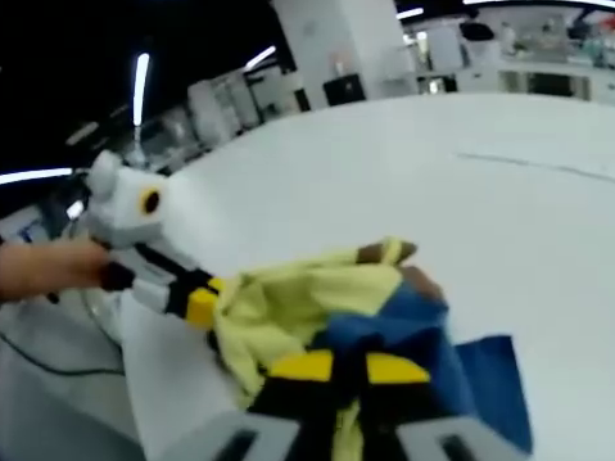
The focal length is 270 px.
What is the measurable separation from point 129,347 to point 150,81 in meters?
5.824

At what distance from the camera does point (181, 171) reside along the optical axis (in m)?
1.471

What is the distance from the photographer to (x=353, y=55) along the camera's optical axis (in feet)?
7.532

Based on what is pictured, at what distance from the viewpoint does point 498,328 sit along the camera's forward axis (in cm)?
14.6

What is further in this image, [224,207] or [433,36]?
[433,36]

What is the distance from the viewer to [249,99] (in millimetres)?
5904

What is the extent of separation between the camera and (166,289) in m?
0.201

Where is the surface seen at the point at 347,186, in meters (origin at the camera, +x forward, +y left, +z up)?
(0.431, -0.064, 0.071)

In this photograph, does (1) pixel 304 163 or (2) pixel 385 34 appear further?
(2) pixel 385 34

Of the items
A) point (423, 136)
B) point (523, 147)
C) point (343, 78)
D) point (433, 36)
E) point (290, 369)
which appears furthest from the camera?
point (343, 78)

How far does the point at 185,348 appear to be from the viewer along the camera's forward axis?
248 mm

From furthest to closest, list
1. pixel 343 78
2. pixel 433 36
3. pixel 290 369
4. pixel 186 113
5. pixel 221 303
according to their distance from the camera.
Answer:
pixel 186 113
pixel 343 78
pixel 433 36
pixel 221 303
pixel 290 369

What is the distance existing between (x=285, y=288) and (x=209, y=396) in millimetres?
134

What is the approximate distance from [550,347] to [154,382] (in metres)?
0.350

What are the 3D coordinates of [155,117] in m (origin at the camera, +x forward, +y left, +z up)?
(4.746, 3.308, 2.353)

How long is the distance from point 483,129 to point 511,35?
6116 mm

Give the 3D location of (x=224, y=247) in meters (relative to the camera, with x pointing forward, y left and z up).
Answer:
(0.413, 0.133, -0.026)

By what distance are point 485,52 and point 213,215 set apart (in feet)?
7.761

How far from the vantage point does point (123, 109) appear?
14.148ft

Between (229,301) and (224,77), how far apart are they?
6623mm

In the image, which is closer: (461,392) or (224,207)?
(461,392)

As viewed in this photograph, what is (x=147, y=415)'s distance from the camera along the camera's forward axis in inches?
7.20

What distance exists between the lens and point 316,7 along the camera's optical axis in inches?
86.35
